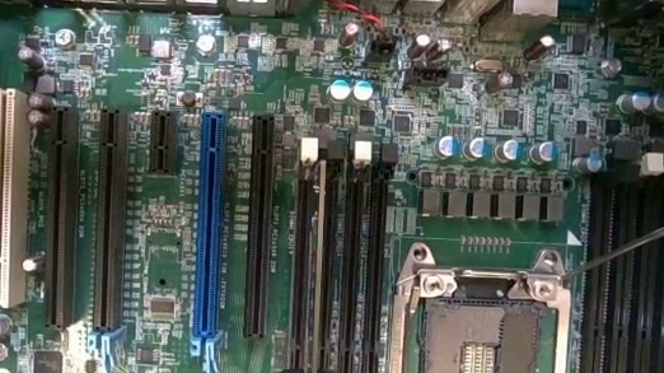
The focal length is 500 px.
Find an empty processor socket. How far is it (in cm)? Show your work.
Location: (481, 353)
Opposite edges: (389, 345), (567, 355)
Size in pixels = sqrt((567 - 389)**2 + (355 - 345)**2) = 178 px
Actual size ~ 7.7 cm
Distance from the camera = focal length * actual size / size in pixels = 500 * 7.7 / 178 = 21.6 cm
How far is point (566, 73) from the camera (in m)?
0.209
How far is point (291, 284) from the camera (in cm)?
21.1
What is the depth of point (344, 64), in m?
0.208
